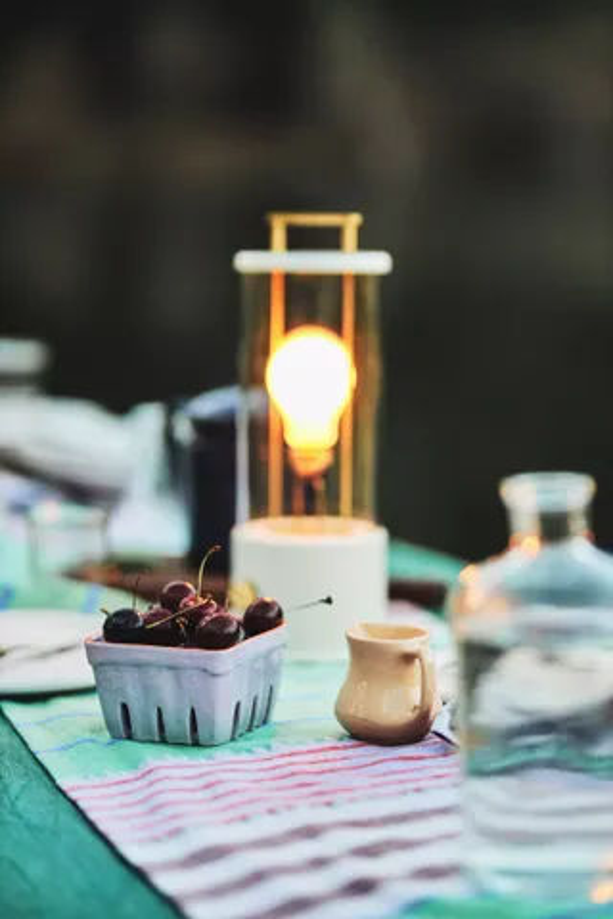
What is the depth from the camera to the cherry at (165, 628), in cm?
128.3
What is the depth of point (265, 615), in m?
1.311
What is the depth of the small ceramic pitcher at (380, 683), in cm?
126.8
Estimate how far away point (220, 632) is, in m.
1.271
